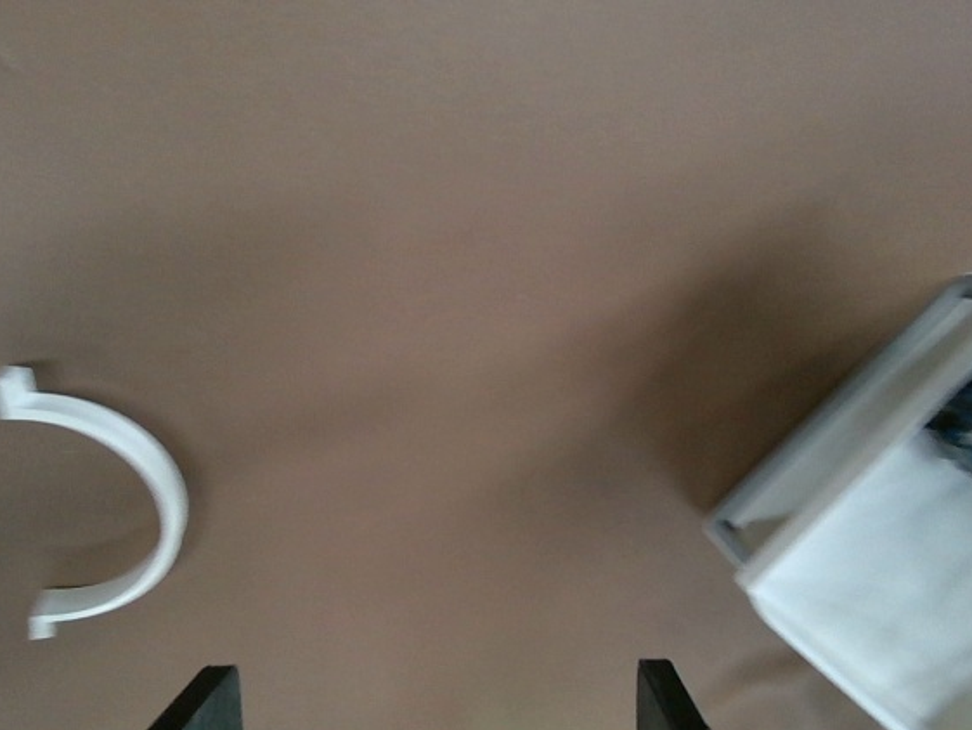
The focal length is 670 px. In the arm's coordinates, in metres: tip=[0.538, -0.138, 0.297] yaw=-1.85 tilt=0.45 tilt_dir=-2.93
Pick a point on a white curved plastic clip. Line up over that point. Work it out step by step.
White curved plastic clip: at (16, 397)
Where the gripper would land: (362, 309)
Offset right in the picture ≈ -0.208 m
Offset up in the picture ≈ -0.033 m
Picture right, in the arm's axes = (cos(yaw), sin(yaw)) = (cos(-1.85), sin(-1.85)) = (-0.276, -0.961)
Picture up, in the arm's axes = (-sin(yaw), cos(yaw)) = (0.961, -0.276)
Move = offset right * picture right + offset up * picture up = -0.208 * (-0.276, -0.961) + (-0.033) * (0.961, -0.276) = (0.026, 0.209) m
Goal = tip + move = (0.538, -0.138) + (0.026, 0.209) = (0.564, 0.071) m
Distance to move = sqrt(0.026^2 + 0.209^2) = 0.211 m
Lined up to begin with (within 0.02 m)? 0.211 >= 0.02, so no
